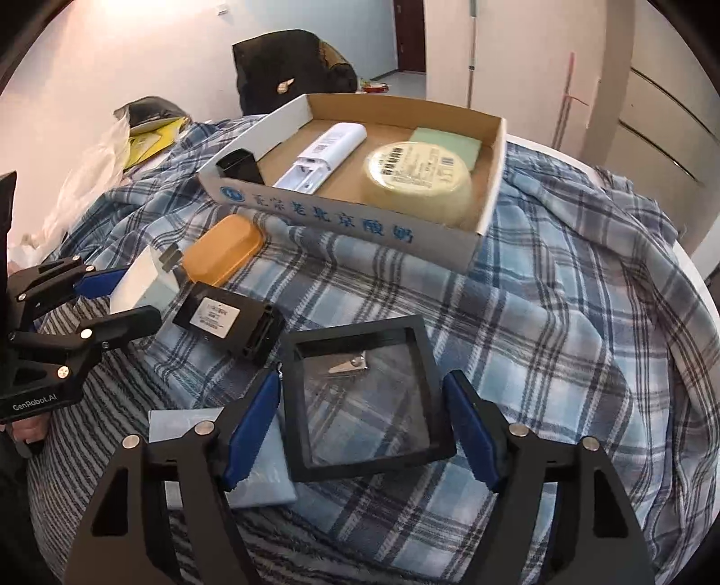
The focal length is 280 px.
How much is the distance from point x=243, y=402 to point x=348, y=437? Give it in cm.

5.7 centimeters

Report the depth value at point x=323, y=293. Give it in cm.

16.6 centimeters

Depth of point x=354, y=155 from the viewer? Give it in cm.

24.1 centimeters

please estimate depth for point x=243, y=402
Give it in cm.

8.6 centimeters

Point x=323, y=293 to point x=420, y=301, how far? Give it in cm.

5.8 centimeters

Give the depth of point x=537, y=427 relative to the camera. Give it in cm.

10.9 centimeters

